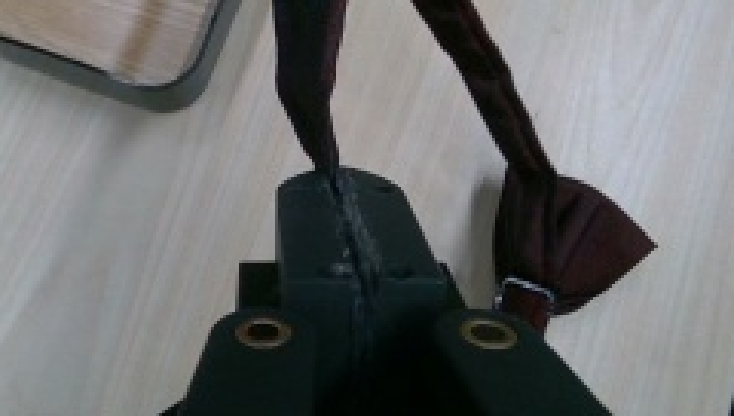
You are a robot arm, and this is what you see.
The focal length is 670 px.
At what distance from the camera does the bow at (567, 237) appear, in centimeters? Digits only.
25
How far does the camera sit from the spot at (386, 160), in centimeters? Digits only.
27
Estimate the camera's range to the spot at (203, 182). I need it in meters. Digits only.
0.26
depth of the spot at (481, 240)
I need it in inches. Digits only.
11
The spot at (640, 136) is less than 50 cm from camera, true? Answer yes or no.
Yes.
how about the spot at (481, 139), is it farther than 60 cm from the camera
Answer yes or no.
No.
